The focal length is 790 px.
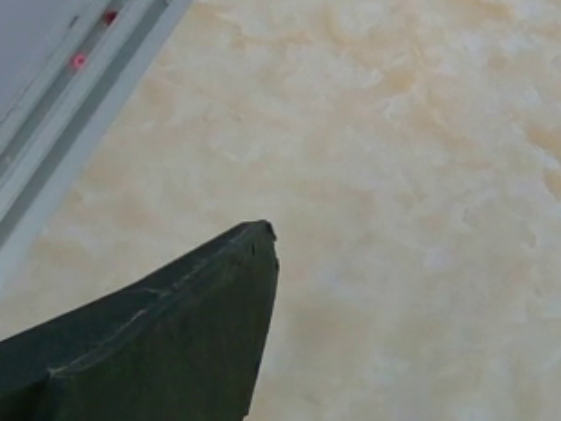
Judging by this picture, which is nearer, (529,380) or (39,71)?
(529,380)

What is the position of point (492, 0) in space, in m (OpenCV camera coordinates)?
(0.108, -0.108, 0.388)

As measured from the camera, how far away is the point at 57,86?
452mm

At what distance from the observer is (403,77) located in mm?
384

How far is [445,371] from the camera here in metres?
0.341

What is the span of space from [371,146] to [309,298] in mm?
77

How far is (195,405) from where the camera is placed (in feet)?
0.391

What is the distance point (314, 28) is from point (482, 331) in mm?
172

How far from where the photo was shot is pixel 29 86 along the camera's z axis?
464mm

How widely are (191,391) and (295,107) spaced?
28.1 cm

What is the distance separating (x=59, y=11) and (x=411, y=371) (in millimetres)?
274

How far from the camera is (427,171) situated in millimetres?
368

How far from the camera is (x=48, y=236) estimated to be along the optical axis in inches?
15.36

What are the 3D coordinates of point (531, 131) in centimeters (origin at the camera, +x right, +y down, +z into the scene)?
(12.0, -3.8, 36.4)

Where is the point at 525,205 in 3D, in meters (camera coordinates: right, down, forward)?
(0.114, -0.001, 0.355)

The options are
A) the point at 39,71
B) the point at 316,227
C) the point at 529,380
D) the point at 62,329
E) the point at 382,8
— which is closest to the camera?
the point at 62,329

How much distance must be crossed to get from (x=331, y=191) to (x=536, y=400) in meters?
0.132

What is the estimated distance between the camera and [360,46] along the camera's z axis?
39.2cm

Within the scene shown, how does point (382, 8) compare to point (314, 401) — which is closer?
point (314, 401)

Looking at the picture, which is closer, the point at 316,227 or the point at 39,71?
the point at 316,227

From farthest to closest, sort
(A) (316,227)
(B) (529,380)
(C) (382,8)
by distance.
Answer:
(C) (382,8) → (A) (316,227) → (B) (529,380)

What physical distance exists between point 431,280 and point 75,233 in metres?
0.162

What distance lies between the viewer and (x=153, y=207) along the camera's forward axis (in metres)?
0.385
